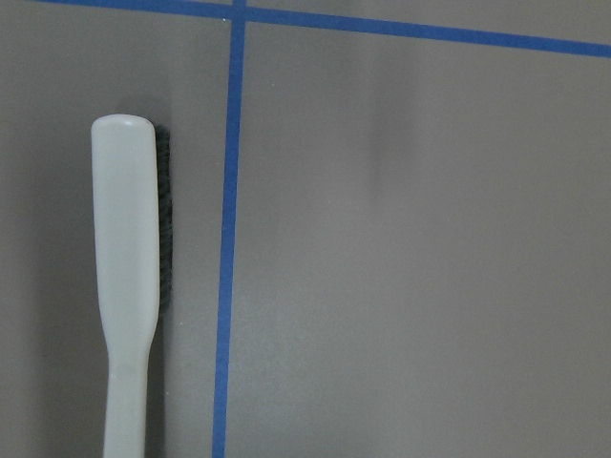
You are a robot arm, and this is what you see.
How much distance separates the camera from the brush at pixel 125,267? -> The brush at pixel 125,267 sits about 28.9 cm away.
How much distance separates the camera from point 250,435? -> Point 250,435 sits about 34.8 cm away.
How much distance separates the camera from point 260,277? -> Point 260,277 sits about 33.7 cm away.
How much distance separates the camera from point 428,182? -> Point 428,182 sits about 34.1 cm away.
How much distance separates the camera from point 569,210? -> Point 569,210 sits about 35.3 cm away.
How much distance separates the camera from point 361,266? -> Point 361,266 sits about 34.3 cm away.
